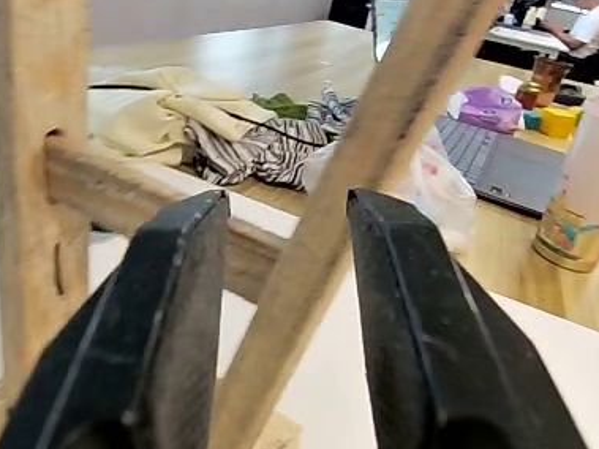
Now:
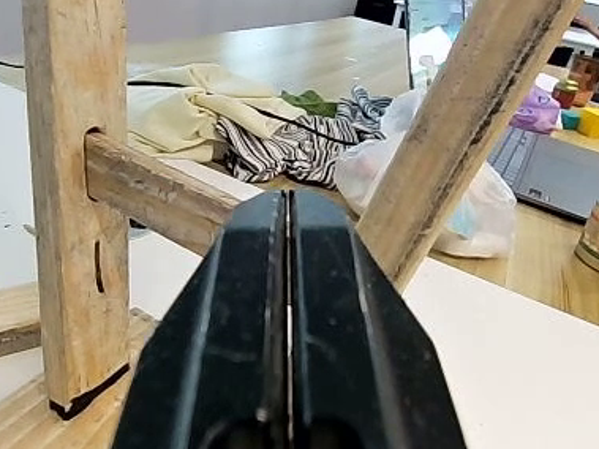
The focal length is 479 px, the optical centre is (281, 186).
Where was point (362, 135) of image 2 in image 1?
[331, 136]
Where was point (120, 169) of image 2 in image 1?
[79, 171]
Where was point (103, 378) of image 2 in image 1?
hidden
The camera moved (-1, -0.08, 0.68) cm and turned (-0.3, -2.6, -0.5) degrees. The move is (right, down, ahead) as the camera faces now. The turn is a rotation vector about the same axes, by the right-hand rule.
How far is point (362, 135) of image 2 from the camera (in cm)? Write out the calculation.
Same point in image 1: (331, 136)
Lens distortion: small
Corrected for the turn = (331, 136) rotated by (0.3, 2.6, 0.5) degrees = (354, 134)
Shift in x = 354 - 362 = -8 px, too small to triangulate
Estimated depth ~ 61.4 cm
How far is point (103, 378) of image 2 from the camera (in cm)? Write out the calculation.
Same point in image 1: hidden, so can't triangulate
Estimated depth ~ 22.0 cm
